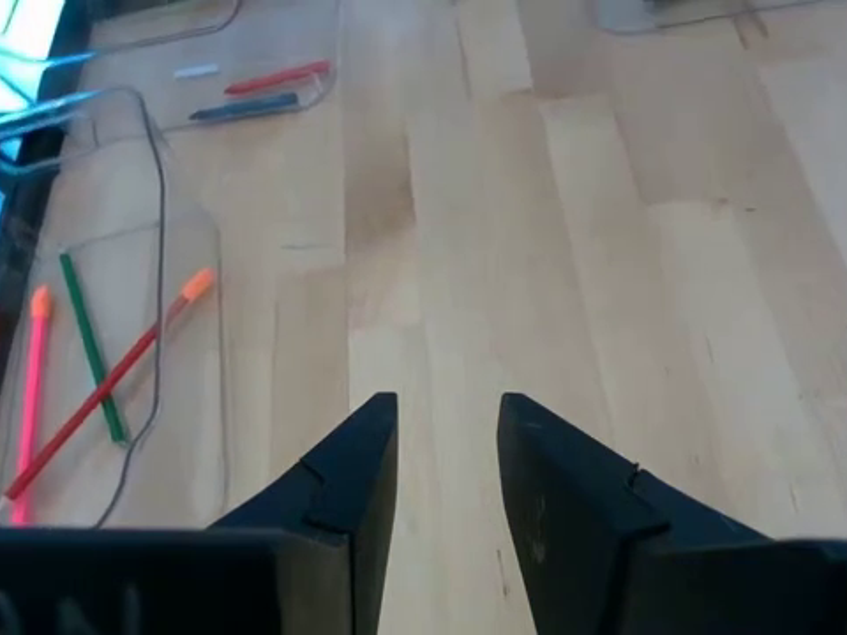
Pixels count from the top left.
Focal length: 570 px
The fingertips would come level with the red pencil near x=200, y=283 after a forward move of 265 mm.
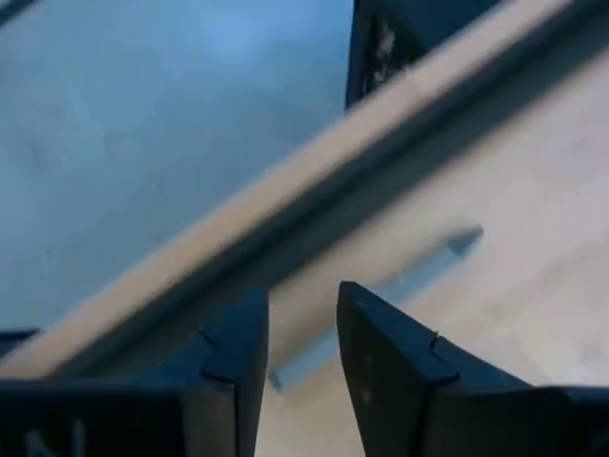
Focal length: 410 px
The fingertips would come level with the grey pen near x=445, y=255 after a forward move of 32 mm.
